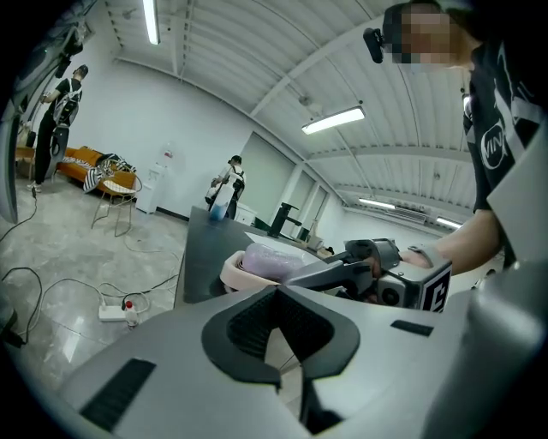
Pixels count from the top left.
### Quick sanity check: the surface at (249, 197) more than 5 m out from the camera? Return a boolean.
false

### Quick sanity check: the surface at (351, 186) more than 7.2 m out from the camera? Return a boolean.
false

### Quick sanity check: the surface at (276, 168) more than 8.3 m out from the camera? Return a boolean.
false

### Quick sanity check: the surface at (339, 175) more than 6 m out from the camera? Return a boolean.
false

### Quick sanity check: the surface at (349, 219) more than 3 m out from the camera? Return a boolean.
true

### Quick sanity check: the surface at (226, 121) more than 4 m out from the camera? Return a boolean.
false

